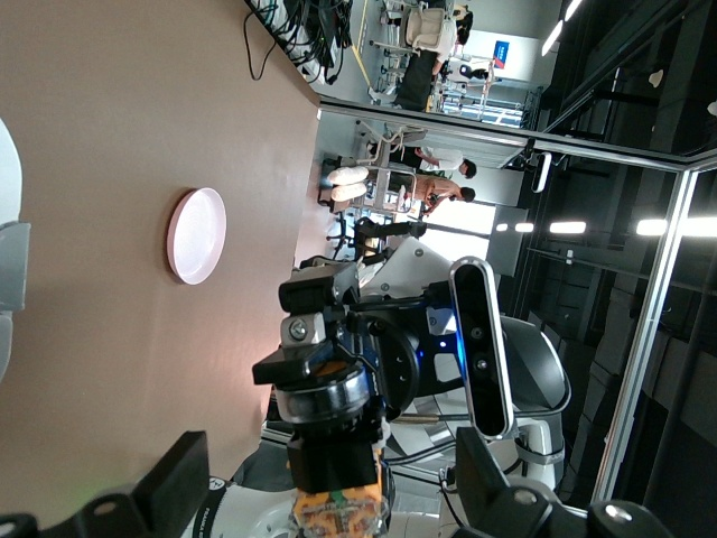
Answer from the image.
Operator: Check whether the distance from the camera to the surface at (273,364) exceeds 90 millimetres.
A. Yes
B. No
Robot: A
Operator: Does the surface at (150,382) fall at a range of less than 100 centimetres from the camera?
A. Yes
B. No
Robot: A
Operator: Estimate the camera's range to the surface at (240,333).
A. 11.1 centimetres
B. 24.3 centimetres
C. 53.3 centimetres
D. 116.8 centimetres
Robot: D
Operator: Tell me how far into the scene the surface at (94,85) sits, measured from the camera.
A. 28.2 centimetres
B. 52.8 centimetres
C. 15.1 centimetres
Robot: B
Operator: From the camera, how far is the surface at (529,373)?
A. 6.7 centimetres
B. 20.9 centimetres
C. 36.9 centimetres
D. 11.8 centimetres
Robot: C
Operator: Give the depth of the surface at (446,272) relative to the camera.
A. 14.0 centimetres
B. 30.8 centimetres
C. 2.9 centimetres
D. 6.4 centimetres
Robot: B
